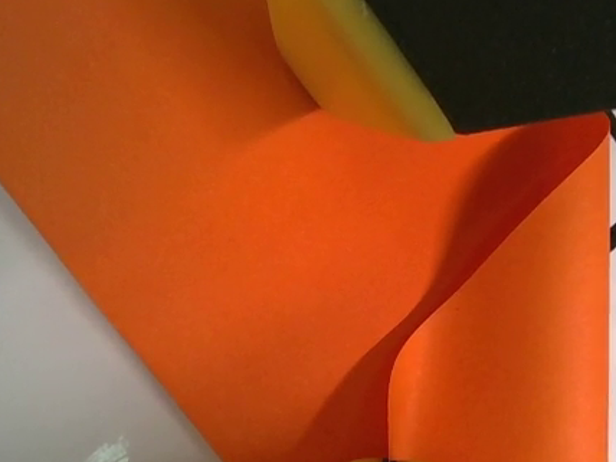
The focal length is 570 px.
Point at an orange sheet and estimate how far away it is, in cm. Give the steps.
Position in the image: (300, 264)
Endpoints: (45, 236), (606, 236)
Size in pixels = 606 - 45 = 561 px
Physical size ~ 10.2 cm
Depth = focal length * physical size / size in pixels = 570 * 10.2 / 561 = 10.4 cm
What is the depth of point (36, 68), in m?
0.091
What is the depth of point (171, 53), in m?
0.097
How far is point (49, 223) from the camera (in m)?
0.089
